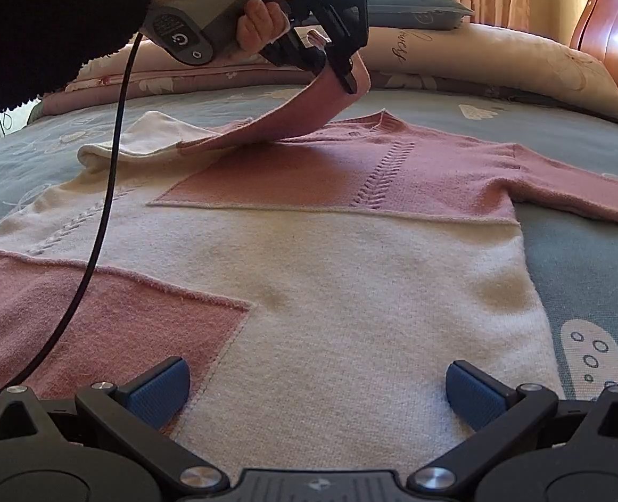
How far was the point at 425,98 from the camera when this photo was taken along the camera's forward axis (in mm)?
747

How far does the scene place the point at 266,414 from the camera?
0.134 meters

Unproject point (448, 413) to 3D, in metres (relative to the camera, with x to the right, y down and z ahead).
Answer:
(0.050, 0.058, 0.127)

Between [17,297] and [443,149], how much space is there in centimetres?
40.6

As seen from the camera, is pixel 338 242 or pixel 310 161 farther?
pixel 310 161

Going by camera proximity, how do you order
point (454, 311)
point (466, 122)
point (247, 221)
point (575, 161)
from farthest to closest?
point (466, 122) > point (575, 161) > point (247, 221) > point (454, 311)

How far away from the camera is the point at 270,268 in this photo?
0.215 meters

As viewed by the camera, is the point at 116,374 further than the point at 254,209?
No

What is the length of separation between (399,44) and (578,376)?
88.1cm

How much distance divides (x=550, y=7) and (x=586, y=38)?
3.275ft

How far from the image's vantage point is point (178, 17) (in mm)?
163

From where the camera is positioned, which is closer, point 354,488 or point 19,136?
point 354,488

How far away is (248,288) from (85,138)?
0.631 m

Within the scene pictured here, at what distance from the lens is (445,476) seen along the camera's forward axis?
0.178 ft

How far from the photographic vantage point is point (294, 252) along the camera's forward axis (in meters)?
0.227

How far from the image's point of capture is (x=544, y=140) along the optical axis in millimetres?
468

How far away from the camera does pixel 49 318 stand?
0.597 ft

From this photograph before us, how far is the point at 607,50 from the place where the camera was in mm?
929

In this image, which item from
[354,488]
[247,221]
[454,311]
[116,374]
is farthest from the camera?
[247,221]

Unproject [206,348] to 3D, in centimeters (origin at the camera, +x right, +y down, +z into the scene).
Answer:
(-4.4, 4.1, 16.2)

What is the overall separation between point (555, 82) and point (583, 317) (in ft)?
2.797

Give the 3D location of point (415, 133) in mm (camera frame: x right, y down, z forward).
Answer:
(125, -140, 444)
